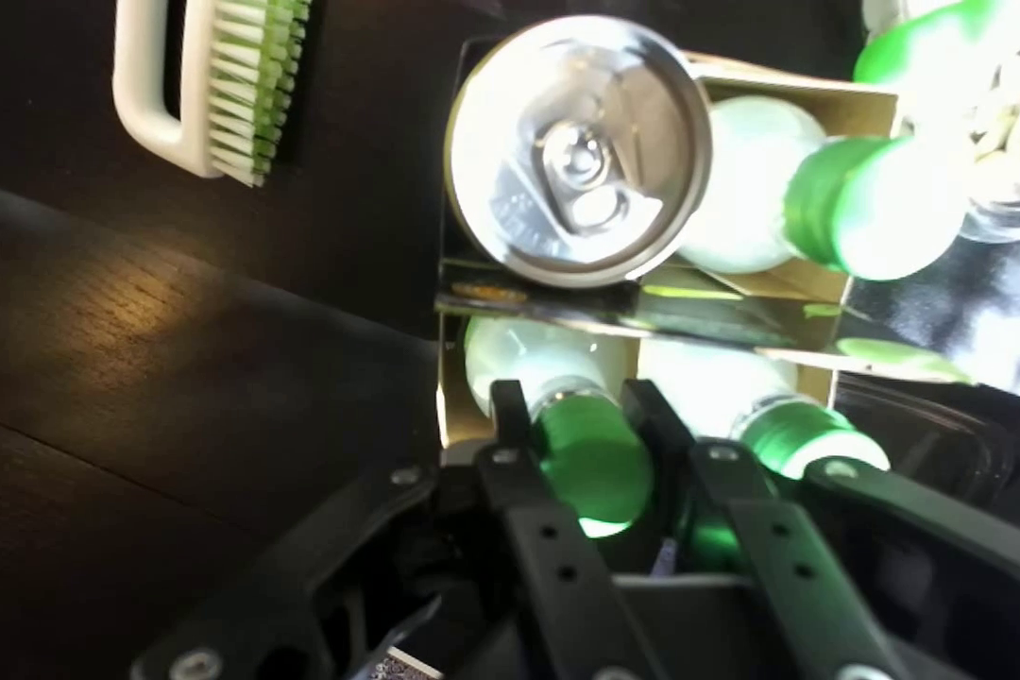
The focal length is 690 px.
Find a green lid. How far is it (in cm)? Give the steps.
Location: (597, 470)
Endpoints: (558, 401), (631, 522)
Apparent size = √((631 − 558)² + (522 − 401)²) = 141 px
True size ≈ 2.9 cm
Distance = focal length × true size ÷ apparent size = 690 × 2.9 ÷ 141 = 14.2 cm
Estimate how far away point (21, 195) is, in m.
0.300
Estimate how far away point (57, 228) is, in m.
0.303
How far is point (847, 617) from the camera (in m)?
0.078
